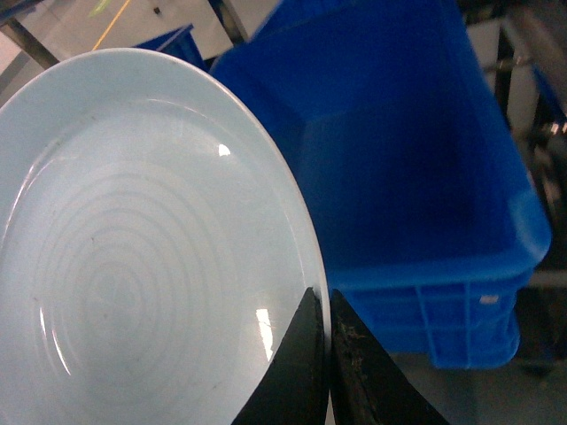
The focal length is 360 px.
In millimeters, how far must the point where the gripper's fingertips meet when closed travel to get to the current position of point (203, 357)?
46

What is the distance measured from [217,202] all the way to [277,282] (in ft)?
0.11

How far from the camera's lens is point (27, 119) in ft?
0.46

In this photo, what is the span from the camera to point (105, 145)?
5.51 inches

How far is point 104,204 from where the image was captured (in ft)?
0.46

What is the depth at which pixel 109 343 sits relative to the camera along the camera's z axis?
134mm

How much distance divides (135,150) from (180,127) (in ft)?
0.08

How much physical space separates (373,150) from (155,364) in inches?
18.33

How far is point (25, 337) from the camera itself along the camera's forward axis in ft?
0.48

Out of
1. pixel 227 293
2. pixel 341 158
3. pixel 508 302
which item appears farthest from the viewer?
pixel 341 158

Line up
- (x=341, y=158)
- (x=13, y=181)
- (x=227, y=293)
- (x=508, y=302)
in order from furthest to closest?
(x=341, y=158), (x=508, y=302), (x=13, y=181), (x=227, y=293)

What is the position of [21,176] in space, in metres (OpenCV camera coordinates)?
(-0.114, -0.019, 0.149)

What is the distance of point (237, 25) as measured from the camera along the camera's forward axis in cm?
92.2

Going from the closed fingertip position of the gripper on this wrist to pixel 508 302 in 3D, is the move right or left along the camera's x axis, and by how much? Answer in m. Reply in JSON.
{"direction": "right", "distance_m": 0.124}

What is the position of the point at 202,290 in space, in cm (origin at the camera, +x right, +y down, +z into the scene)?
(-2.9, 2.3, 11.9)

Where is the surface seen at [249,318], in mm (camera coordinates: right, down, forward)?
(-13, 30, 111)

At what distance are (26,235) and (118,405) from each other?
84 millimetres

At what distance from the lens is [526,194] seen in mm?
192

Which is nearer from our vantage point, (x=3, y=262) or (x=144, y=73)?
(x=144, y=73)

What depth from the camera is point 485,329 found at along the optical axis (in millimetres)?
247

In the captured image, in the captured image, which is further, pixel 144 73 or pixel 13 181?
pixel 13 181

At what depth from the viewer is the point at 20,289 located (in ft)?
0.49

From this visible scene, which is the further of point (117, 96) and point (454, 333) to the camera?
point (454, 333)

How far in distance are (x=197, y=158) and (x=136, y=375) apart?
0.266 feet

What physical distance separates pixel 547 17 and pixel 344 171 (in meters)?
0.48

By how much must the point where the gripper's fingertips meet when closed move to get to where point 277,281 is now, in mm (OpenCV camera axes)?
(-13, -5, 5)

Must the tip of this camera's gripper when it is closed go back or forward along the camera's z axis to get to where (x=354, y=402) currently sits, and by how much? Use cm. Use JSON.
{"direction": "back", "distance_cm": 3.3}
